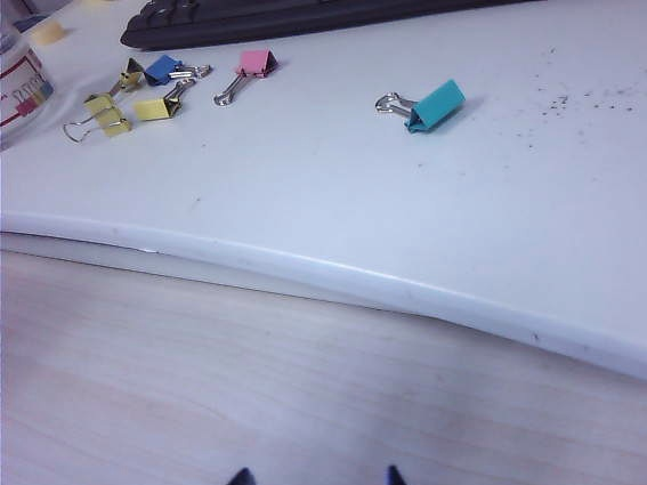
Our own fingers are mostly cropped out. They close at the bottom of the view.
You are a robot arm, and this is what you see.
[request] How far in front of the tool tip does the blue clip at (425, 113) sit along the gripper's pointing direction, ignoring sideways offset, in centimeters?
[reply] 17.8 cm
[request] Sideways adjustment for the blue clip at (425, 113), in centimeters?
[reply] Right 2.9 cm
